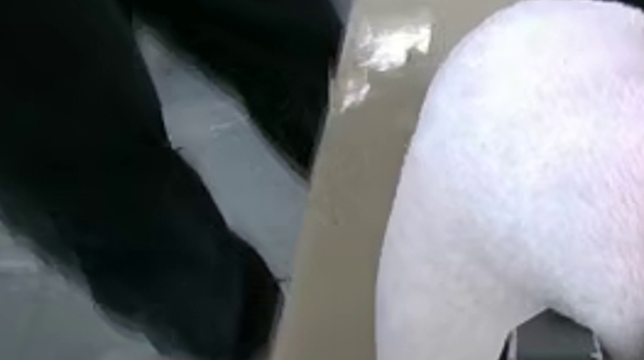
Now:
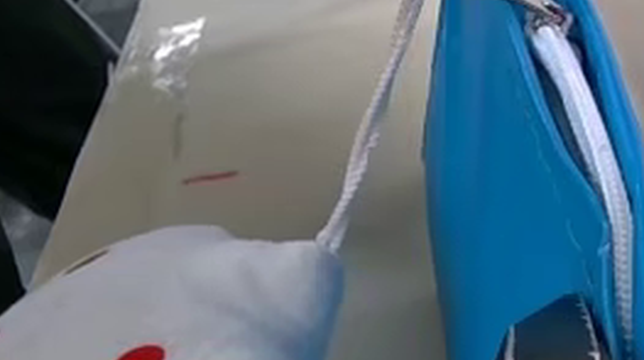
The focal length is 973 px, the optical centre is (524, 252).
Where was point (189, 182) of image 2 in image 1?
hidden
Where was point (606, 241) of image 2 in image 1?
moved
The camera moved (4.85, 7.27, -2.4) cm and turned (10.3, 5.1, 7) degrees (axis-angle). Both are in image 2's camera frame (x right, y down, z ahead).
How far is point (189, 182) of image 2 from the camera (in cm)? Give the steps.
Match in image 1: hidden, so can't triangulate
Depth ~ 26.2 cm
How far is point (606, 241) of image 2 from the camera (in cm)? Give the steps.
Match in image 1: it moved, so can't triangulate
Depth ~ 8.7 cm
